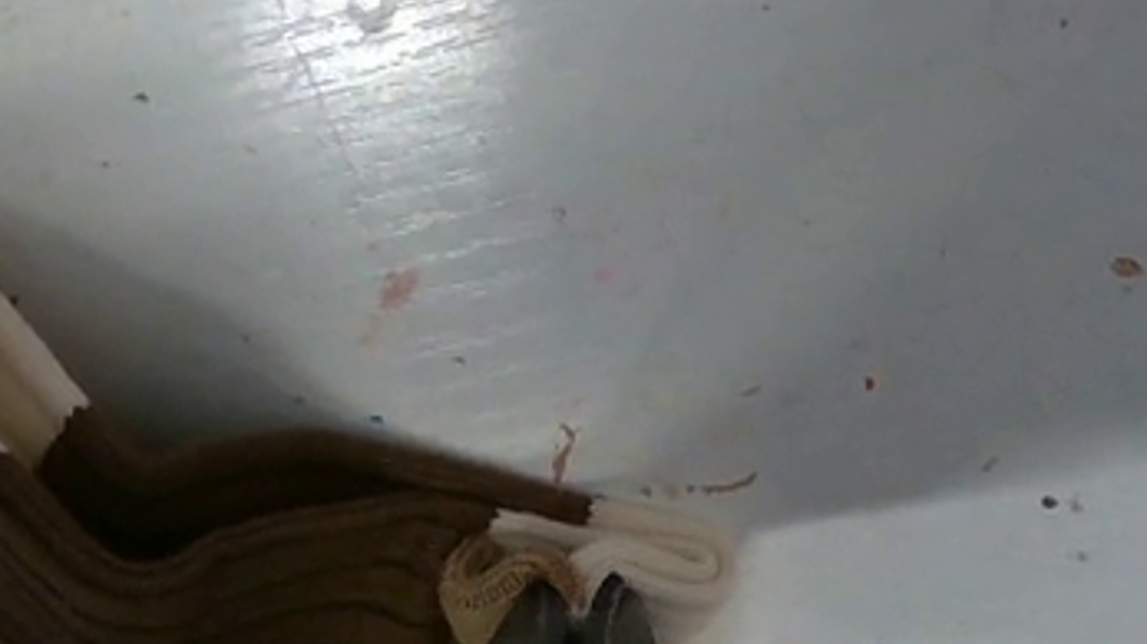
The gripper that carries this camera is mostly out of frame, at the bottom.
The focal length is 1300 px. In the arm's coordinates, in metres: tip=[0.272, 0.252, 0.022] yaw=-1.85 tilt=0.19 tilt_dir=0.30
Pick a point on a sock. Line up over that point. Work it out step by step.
Sock: at (143, 503)
Where the gripper would land: (592, 569)
Gap right in the picture ≈ -0.054 m
Gap up in the picture ≈ 0.006 m
Picture right, in the arm's axes = (cos(yaw), sin(yaw)) = (cos(-1.85), sin(-1.85)) = (-0.276, -0.961)
Picture up, in the arm's axes = (-sin(yaw), cos(yaw)) = (0.961, -0.276)
Move = gap right × picture right + gap up × picture up = -0.054 × (-0.276, -0.961) + 0.006 × (0.961, -0.276) = (0.021, 0.050) m
New position = tip + move = (0.272, 0.252) + (0.021, 0.050) = (0.293, 0.302) m
Distance to move = √(0.021² + 0.050²) = 0.054 m
Lined up before moving (within 0.02 m)? 0.054 ≥ 0.02, so no
